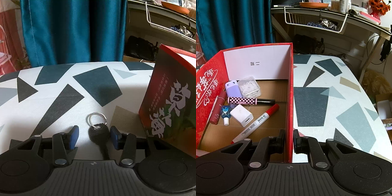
Straight-line distance, the black key at pixel x=99, y=134 to the teal curtain at pixel x=73, y=29: 27.9 cm.
Depth comparison of the teal curtain at pixel x=73, y=29 and the red box at pixel x=186, y=105: the farther is the teal curtain.
By my estimate, the black key at pixel x=99, y=134 is 16.0 cm from the camera.
The real-world distance between the worktop at pixel x=20, y=105 and the spot at x=2, y=52 is approximately 66.4 cm.
